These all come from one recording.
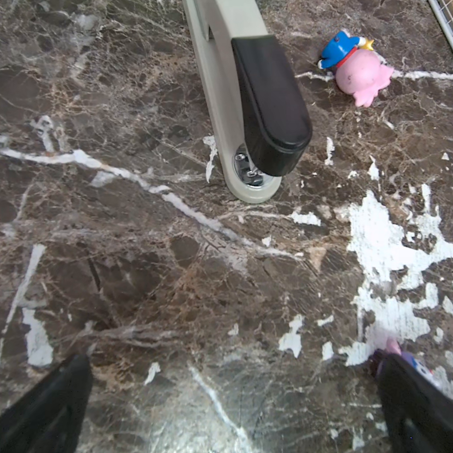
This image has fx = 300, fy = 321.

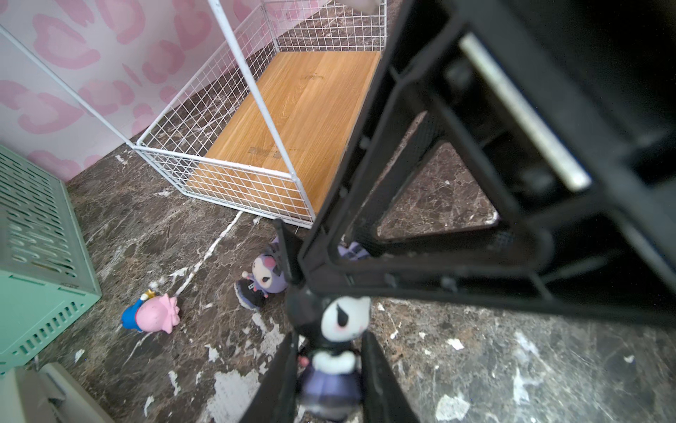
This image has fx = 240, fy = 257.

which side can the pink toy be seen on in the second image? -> left
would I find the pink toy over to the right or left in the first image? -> right
